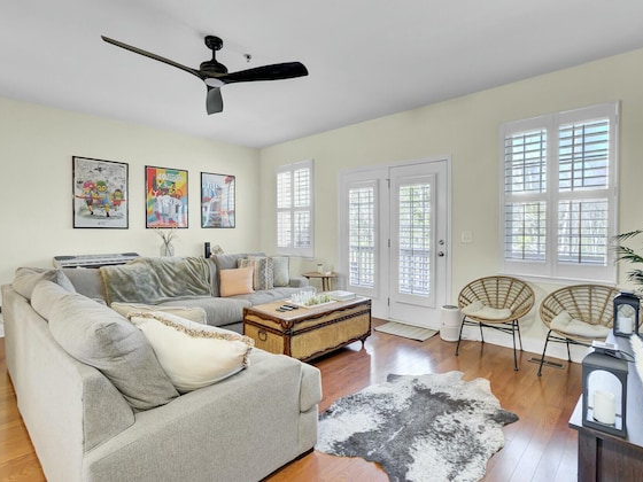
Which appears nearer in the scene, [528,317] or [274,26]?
[274,26]

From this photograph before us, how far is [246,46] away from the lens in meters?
2.82

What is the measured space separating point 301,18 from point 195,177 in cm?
367

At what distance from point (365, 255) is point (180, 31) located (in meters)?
3.25

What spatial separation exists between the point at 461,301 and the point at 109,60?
398 cm

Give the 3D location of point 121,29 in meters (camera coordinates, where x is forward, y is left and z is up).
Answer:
(2.63, 1.44, 1.53)

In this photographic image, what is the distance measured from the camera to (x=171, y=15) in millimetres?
2430

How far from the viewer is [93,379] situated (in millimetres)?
1251

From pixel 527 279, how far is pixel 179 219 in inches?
184

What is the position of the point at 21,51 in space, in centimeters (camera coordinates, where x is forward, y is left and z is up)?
(297, 240, 153)

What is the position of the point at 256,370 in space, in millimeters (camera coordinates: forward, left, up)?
(1727, 310, -624)

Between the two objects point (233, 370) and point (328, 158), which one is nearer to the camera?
point (233, 370)

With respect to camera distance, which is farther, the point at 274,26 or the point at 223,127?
the point at 223,127

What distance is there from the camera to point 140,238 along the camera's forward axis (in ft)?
16.6

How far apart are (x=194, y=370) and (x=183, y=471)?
1.20 feet

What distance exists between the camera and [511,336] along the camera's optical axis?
138 inches

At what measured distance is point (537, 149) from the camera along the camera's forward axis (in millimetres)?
3283

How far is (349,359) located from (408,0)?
287 centimetres

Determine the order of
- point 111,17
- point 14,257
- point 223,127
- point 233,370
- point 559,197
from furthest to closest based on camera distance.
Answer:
point 223,127 > point 14,257 > point 559,197 > point 111,17 > point 233,370

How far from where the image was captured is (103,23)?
2.56 meters

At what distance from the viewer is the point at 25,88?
377 centimetres

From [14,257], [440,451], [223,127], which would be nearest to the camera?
[440,451]

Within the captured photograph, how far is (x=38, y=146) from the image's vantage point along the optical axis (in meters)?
4.27
